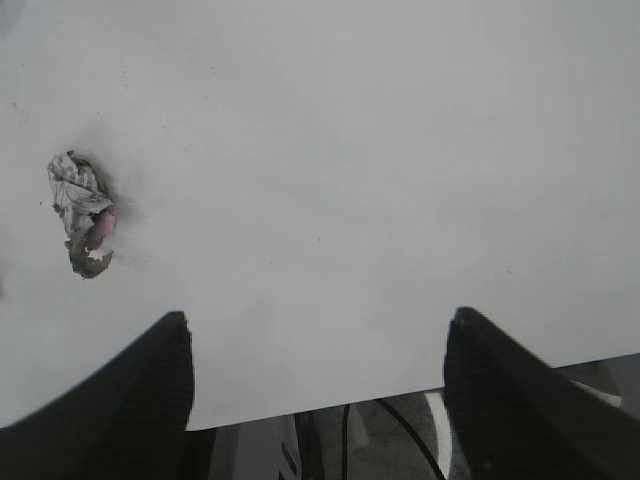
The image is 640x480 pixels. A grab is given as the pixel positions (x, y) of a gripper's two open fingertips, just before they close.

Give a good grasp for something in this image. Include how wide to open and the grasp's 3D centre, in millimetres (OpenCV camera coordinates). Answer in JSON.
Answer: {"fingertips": [[57, 242], [125, 192]], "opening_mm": 49, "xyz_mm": [-132, -2, 282]}

